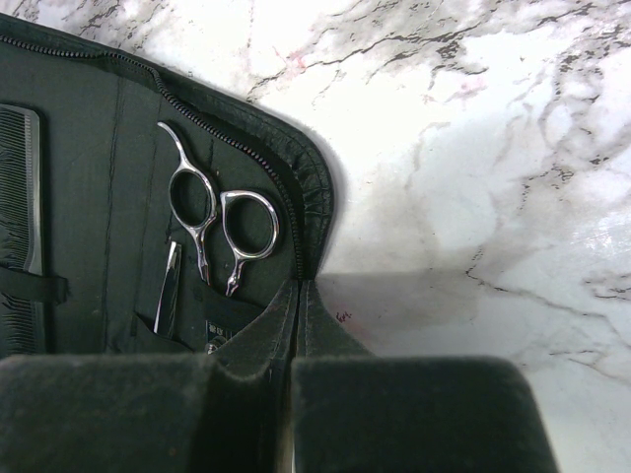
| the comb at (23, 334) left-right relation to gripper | Left. |
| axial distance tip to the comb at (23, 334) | 1.9 cm. |
